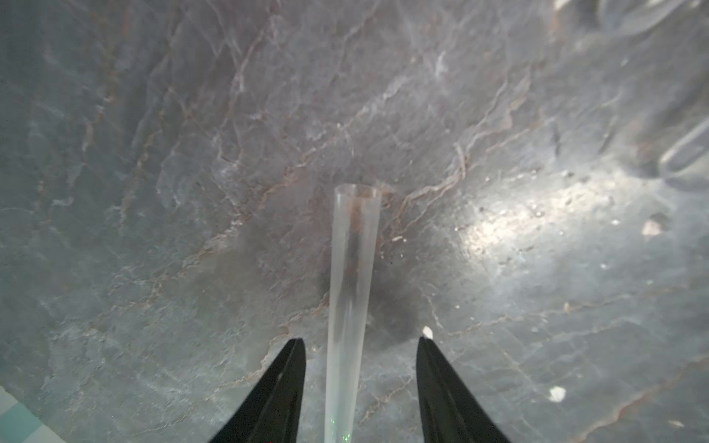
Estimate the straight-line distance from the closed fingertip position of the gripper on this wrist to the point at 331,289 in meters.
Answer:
0.026

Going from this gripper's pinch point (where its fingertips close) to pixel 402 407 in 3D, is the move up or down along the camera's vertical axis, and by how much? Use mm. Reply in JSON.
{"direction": "down", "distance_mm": 40}

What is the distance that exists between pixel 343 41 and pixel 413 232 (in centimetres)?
6.3

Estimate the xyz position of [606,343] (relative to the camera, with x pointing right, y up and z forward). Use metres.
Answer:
(0.095, -0.047, 0.095)

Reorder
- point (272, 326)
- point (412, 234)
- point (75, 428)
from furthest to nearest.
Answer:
point (75, 428)
point (272, 326)
point (412, 234)

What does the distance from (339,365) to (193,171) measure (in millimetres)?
103

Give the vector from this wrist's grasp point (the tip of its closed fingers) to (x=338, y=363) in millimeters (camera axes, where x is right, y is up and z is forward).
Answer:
(-10, -16, 23)

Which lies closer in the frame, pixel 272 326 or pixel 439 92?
pixel 439 92

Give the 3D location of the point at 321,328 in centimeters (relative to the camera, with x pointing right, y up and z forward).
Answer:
(-1.8, -4.9, 11.5)

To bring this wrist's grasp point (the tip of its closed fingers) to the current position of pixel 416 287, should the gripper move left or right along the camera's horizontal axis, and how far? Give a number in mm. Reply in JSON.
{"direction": "right", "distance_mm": 23}

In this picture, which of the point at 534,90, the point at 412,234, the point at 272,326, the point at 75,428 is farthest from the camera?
the point at 75,428

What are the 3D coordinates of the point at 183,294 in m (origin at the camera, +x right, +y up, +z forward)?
(-0.086, -0.036, 0.121)

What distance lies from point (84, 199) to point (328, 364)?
0.132 m

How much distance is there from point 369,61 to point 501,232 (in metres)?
0.069

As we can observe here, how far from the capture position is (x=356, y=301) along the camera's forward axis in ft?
0.345

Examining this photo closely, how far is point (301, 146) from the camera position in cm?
8.8

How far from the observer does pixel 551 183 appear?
0.079m

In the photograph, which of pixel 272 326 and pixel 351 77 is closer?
pixel 351 77

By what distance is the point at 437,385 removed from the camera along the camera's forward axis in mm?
73

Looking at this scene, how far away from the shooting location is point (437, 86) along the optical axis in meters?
0.075

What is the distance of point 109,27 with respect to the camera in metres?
0.084

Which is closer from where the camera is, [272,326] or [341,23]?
[341,23]

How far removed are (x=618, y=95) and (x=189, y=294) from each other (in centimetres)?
17.7

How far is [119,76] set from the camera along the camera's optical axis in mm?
89

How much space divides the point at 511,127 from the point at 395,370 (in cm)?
10.6

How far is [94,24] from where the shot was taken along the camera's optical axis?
0.084 meters

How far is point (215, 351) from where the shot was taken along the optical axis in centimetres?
13.2
